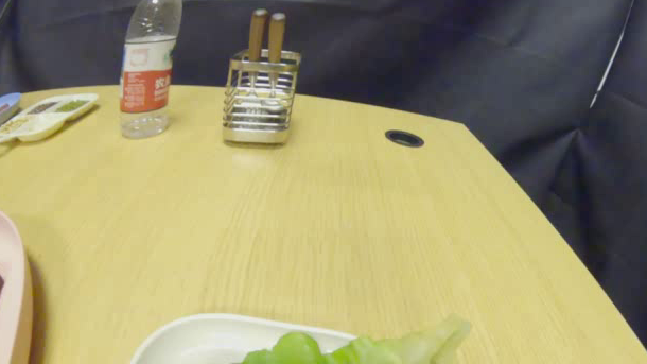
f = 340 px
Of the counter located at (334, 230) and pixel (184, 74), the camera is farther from pixel (184, 74).
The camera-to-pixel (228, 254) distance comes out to 0.24 m.
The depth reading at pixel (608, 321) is 0.20 m.
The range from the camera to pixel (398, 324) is 0.20 m.
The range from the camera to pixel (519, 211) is 0.37 m.
